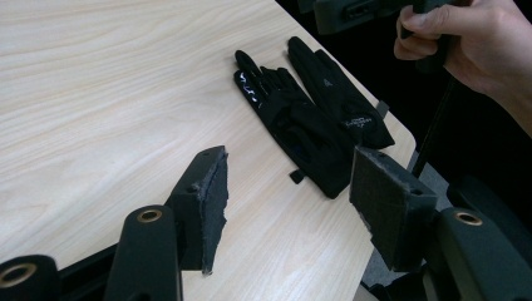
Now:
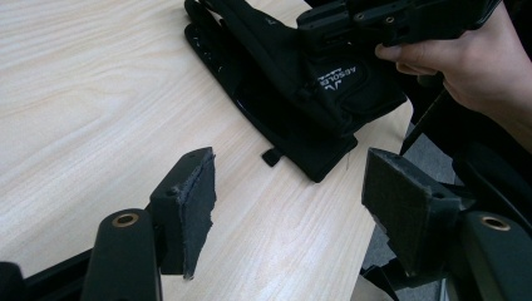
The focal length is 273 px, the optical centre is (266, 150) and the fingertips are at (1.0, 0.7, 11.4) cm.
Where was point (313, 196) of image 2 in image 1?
[328, 209]
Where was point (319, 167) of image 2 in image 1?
[334, 186]
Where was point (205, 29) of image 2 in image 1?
[249, 73]
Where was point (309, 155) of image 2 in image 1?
[326, 176]
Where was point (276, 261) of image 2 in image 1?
[299, 256]
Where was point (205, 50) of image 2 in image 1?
[249, 90]
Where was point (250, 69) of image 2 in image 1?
[282, 106]
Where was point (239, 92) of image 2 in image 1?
[274, 123]
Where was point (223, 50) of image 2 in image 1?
[263, 91]
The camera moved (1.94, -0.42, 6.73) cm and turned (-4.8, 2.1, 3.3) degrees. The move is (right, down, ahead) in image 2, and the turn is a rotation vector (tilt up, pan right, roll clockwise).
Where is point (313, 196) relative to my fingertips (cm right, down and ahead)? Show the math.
In image 1: (328, 209)
Lens distortion: small
With the camera's turn undone = (328, 209) rotated by (4.8, -2.1, -3.3) degrees = (319, 182)
Shift in y = 182 − 196 = -14 px
Pixels from centre = 182 − 150 = 32 px
Depth = (focal length × move down − pixels from centre × move ahead) / shift = (273 × (-0.42) − 32 × 6.73) / (-14) = (-114.66 − 215.36) / (-14) = -330.02 / (-14) = 23.6 cm
Right of the camera = (x − centre x) × depth / focal length = (313 − 266) × 23.6 / 273 = 4.1 cm
Down from the camera = (y − centre y) × depth / focal length = (196 − 150) × 23.6 / 273 = 4.0 cm
Offset = (right, down, depth) − fingertips = (4.1, 4.0, 23.6) − (1.0, 0.7, 11.4) = (3.1, 3.3, 12.2) cm
Between the fingers? no
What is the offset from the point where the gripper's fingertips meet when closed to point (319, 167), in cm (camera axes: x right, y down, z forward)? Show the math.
In image 1: (334, 186)
Lens distortion: small
With the camera's turn undone = (334, 186) rotated by (4.8, -2.1, -3.3) degrees = (324, 159)
Shift in y = 159 − 167 = -8 px, too small to triangulate
Depth ≈ 23.7 cm
Right of the camera = (x − centre x) × depth / focal length = (319 − 266) × 23.7 / 273 = 4.6 cm
Down from the camera = (y − centre y) × depth / focal length = (167 − 150) × 23.7 / 273 = 1.5 cm
Offset = (right, down, depth) − fingertips = (4.6, 1.5, 23.7) − (1.0, 0.7, 11.4) = (3.6, 0.8, 12.3) cm
Between the fingers? no
